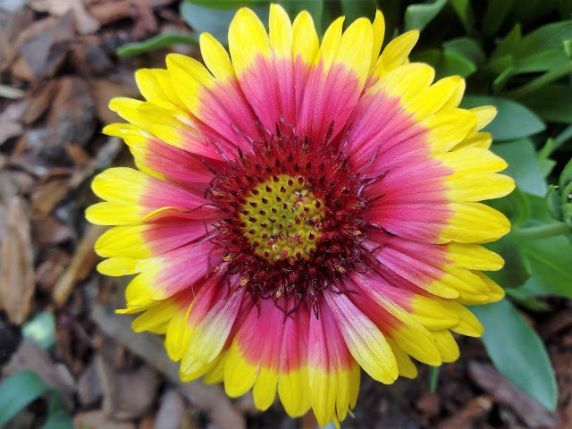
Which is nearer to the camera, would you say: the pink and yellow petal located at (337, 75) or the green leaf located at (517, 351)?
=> The pink and yellow petal.
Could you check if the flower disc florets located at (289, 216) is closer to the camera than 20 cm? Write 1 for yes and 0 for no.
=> 1
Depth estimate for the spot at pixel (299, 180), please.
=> Around 13.6 cm.
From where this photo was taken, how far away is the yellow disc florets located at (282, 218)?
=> Around 13.6 cm.
